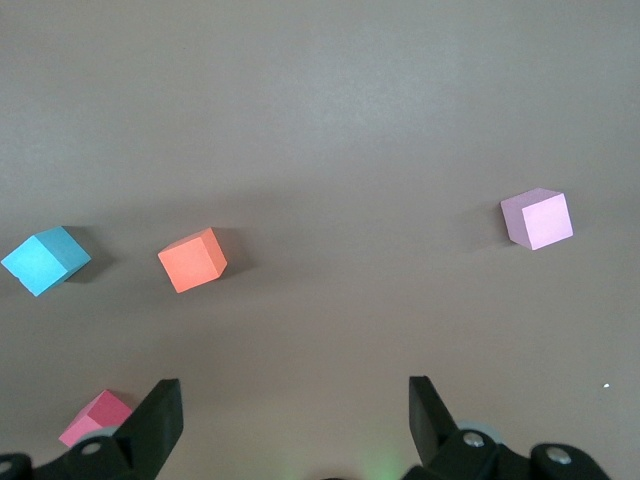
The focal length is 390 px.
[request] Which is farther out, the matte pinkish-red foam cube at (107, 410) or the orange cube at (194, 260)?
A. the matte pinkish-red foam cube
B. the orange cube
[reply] A.
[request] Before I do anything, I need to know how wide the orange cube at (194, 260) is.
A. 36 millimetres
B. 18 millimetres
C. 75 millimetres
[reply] C.
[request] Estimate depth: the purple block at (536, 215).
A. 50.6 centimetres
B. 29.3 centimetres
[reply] A.
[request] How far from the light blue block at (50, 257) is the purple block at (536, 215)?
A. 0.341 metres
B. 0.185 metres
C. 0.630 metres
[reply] C.
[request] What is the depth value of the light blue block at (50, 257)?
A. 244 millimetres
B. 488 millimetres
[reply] B.
